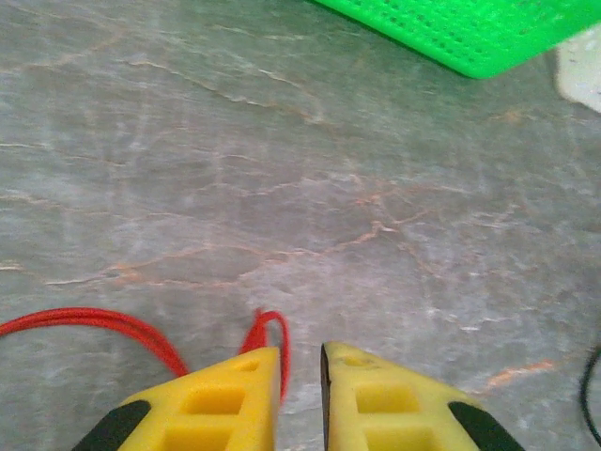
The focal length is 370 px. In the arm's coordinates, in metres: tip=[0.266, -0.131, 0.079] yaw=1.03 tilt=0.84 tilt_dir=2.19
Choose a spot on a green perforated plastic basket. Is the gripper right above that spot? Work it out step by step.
Green perforated plastic basket: pixel (481, 38)
Spot straight below the gripper: (236, 355)
Gap right in the image ≈ 0.122 m
Gap up in the image ≈ 0.166 m
Image right, in the arm's axes = (cos(yaw), sin(yaw)) = (cos(1.03), sin(1.03)) = (0.515, 0.857)
Image up, in the arm's axes = (-sin(yaw), cos(yaw)) = (-0.857, 0.515)
Move = gap right * image right + gap up * image up = 0.122 * (0.515, 0.857) + 0.166 * (-0.857, 0.515) = (-0.079, 0.190) m
Goal = tip + move = (0.266, -0.131) + (-0.079, 0.190) = (0.187, 0.059) m
Distance to move = sqrt((-0.079)^2 + 0.190^2) = 0.206 m
Lined up (within 0.02 m)? 0.206 >= 0.02, so no
